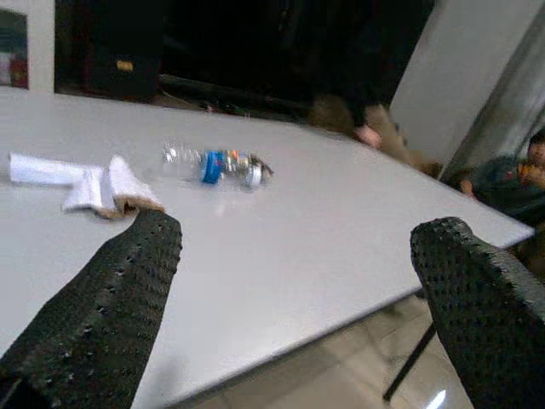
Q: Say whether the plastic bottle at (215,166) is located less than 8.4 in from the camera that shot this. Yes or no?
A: No
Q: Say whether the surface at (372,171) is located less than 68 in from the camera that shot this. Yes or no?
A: Yes
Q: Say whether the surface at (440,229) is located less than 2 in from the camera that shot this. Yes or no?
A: No
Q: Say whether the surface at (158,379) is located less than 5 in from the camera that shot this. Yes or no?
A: No
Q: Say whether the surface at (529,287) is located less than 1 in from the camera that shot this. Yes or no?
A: No
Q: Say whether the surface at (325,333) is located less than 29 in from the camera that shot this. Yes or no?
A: Yes
